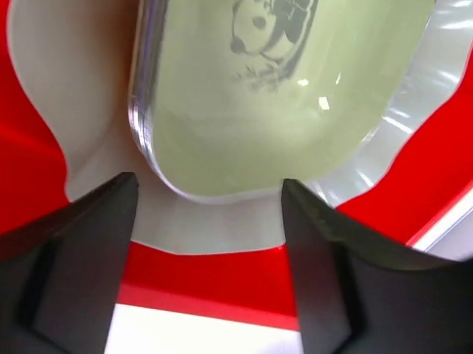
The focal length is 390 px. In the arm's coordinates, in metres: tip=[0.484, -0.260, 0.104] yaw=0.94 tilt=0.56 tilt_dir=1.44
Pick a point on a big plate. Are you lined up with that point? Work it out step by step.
Big plate: pixel (41, 68)
Going straight down, the gripper lands at: (170, 135)
Gap right in the image ~ -0.046 m
Gap up in the image ~ 0.051 m
Image right, in the arm's axes = (cos(yaw), sin(yaw)) = (cos(0.94), sin(0.94)) = (0.590, 0.808)
Image up, in the arm's axes = (-sin(yaw), cos(yaw)) = (-0.808, 0.590)
Move = gap right * image right + gap up * image up = -0.046 * (0.590, 0.808) + 0.051 * (-0.808, 0.590) = (-0.068, -0.007) m
Target = tip + move = (0.484, -0.260) + (-0.068, -0.007) = (0.416, -0.267) m
Length of the move = sqrt((-0.068)**2 + (-0.007)**2) = 0.068 m
Lined up (within 0.02 m)? 0.068 >= 0.02, so no
